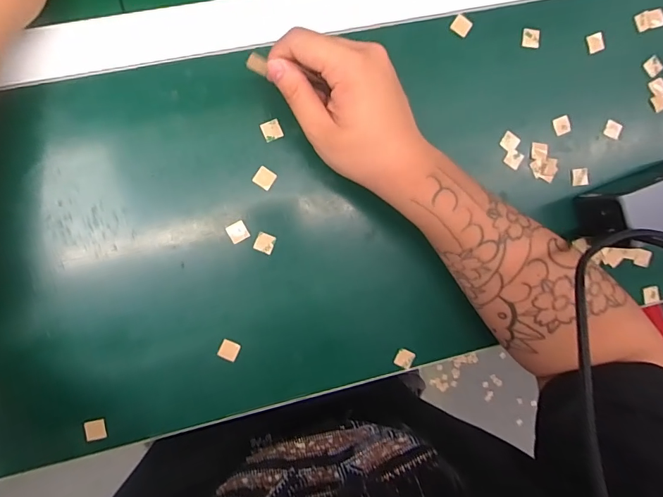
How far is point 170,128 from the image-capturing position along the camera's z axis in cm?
33.0

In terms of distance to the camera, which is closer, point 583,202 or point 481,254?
point 481,254

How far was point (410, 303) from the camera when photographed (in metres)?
0.378

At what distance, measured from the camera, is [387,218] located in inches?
14.41

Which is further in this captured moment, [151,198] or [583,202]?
[583,202]

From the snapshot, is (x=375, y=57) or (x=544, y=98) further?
(x=544, y=98)

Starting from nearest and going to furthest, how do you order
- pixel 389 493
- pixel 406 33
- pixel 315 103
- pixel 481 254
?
pixel 389 493 < pixel 315 103 < pixel 481 254 < pixel 406 33

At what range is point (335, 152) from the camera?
288mm

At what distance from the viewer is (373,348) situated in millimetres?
375

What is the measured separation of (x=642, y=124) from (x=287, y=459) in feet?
1.441

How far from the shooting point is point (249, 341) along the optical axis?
0.351 m

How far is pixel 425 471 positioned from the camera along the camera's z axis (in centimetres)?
26.5

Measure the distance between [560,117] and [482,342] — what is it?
0.219 m

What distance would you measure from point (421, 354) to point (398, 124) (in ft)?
0.674

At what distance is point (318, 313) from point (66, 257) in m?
0.209

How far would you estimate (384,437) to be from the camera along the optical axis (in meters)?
0.303

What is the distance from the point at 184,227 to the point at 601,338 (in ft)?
1.075

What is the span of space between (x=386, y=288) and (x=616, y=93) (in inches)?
11.27

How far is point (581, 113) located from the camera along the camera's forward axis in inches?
15.61

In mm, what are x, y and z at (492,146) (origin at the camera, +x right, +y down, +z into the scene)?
(145, -93, 385)

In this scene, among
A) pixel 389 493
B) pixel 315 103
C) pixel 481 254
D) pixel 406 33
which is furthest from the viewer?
pixel 406 33

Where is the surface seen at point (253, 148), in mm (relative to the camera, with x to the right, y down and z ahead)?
(-65, -83, 342)

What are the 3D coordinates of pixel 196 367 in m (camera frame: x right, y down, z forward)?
(-0.114, 0.100, 0.343)
